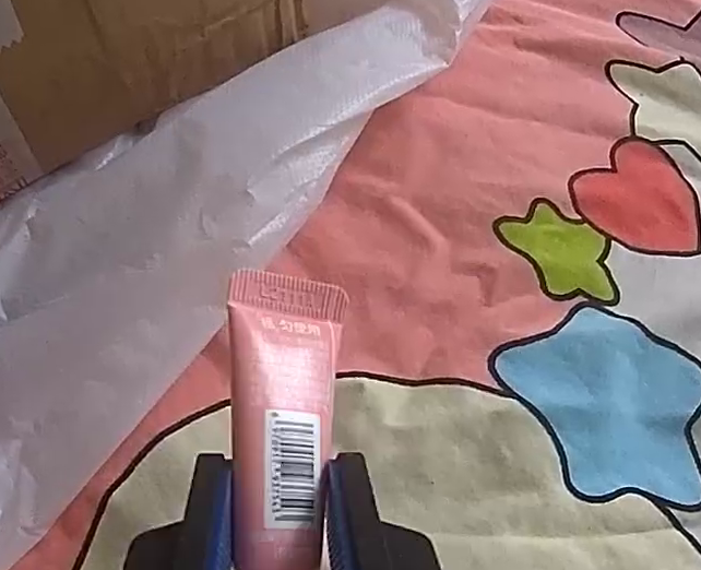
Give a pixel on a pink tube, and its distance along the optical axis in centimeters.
[285, 426], 12 centimeters
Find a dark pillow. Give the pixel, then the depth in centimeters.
There isn't a dark pillow in this view.
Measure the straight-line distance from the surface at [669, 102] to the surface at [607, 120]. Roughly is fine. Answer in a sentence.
The actual distance between the surface at [669, 102] and the surface at [607, 120] is close to 3 centimeters.
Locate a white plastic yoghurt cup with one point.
I'd need a view that shows the white plastic yoghurt cup, and this one doesn't.
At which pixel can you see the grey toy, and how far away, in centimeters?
I can't see the grey toy here.
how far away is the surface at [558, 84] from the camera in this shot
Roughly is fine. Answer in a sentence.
Along the camera's viewing axis, the surface at [558, 84] is 23 centimeters out.
